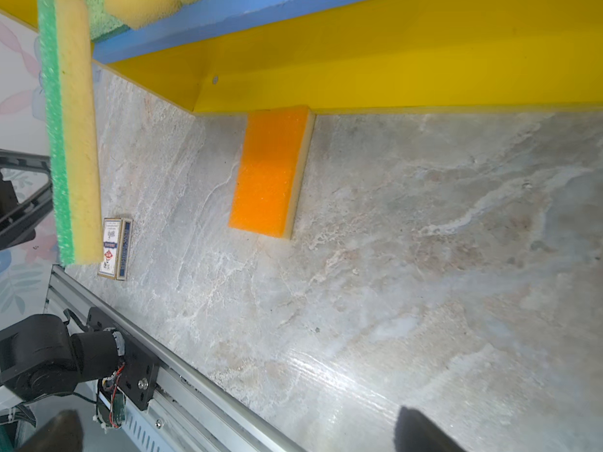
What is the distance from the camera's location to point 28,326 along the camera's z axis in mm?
337

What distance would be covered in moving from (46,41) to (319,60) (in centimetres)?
23.6

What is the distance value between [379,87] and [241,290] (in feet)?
0.72

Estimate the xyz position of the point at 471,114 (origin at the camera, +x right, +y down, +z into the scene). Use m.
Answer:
(0.115, -0.073, 0.261)

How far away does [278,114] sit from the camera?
12.81 inches

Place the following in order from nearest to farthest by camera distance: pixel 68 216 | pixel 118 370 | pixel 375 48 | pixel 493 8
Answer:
pixel 68 216 → pixel 493 8 → pixel 375 48 → pixel 118 370

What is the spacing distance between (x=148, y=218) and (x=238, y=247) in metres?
0.18

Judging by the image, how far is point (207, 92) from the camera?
395 mm

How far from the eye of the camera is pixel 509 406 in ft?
0.74

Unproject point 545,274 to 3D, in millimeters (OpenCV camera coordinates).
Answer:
(143, 28, 229)

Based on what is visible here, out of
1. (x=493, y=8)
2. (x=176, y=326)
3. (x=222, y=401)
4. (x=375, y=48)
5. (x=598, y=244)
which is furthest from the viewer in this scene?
(x=176, y=326)

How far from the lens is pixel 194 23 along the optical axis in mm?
208

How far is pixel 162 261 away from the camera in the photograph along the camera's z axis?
1.373 ft

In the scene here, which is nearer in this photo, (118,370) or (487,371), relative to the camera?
(487,371)

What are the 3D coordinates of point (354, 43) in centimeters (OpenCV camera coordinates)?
(4.1, -14.7, 30.2)

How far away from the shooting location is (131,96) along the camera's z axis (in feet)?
1.69

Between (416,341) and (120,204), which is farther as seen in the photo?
(120,204)

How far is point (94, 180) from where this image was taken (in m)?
0.14

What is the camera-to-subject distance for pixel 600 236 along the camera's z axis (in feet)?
0.72

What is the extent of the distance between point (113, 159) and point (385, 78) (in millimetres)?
458

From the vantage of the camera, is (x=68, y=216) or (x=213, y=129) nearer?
(x=68, y=216)

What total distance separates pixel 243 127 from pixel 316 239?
0.16 meters

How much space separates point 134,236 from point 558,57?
47.6cm
